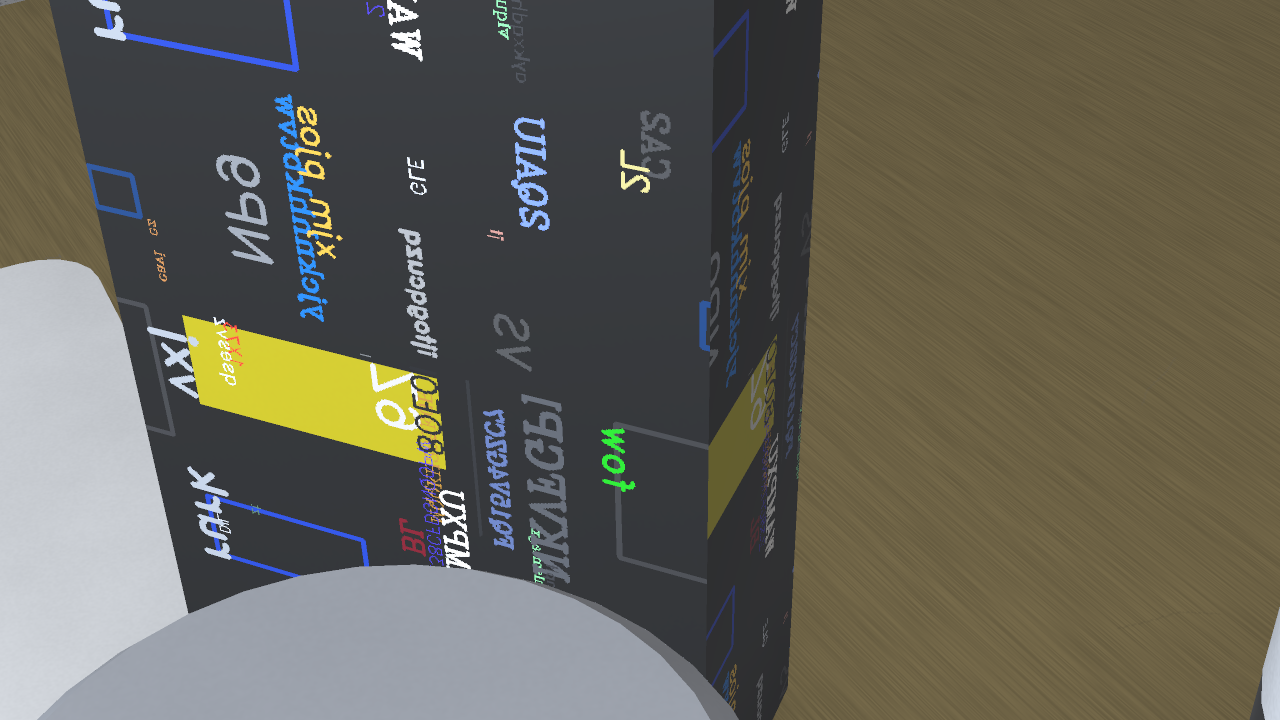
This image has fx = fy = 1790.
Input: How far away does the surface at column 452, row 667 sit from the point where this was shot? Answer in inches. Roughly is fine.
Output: Its depth is about 7 inches.
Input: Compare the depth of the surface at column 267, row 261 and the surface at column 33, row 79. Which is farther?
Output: It would be the surface at column 33, row 79.
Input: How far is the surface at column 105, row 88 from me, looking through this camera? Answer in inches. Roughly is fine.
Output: Maybe 9 inches.
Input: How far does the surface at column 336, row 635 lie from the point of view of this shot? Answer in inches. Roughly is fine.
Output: 7 inches or so.
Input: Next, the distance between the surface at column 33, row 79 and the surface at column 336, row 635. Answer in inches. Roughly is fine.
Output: Roughly 15 inches in a straight line.
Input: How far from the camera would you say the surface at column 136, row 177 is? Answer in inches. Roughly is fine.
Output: That's 10 inches.
